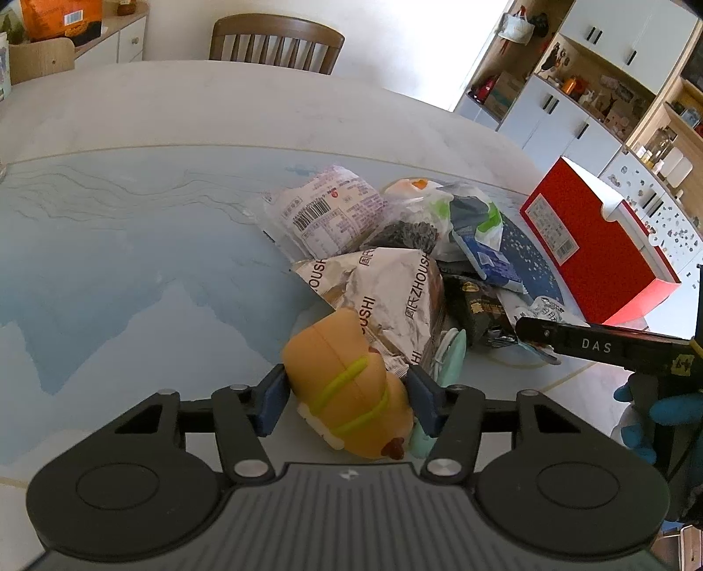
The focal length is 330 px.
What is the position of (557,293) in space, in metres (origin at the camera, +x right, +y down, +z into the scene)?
(0.246, 0.002, 0.333)

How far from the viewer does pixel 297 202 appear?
0.719ft

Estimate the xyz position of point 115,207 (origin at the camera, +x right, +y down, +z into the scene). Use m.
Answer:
(-0.180, -0.065, 0.200)

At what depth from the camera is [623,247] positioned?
0.277 m

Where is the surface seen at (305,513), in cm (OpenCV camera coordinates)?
(-0.7, 3.8, 4.7)

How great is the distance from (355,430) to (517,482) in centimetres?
8.0

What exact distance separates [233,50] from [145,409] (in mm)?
1130

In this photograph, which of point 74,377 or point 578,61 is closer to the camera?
point 74,377

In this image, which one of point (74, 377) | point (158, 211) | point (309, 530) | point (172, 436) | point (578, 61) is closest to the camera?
point (309, 530)

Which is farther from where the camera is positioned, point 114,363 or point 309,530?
point 114,363

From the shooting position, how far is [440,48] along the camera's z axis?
1.034 metres

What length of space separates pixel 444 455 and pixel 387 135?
431 mm

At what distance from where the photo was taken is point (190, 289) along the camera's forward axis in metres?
0.187

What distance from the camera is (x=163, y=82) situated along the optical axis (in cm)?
33.9

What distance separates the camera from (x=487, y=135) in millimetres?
623

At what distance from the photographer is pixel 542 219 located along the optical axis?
38.7 centimetres

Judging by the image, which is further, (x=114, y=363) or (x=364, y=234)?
(x=364, y=234)

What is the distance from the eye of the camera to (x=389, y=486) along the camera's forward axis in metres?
0.054

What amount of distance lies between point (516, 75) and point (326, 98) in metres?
2.790

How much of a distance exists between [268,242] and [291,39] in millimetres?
1053

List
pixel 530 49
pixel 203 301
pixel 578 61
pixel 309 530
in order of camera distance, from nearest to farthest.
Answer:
pixel 309 530, pixel 203 301, pixel 578 61, pixel 530 49

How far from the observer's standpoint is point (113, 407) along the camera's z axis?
12.9cm

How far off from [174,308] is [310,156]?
0.217 meters
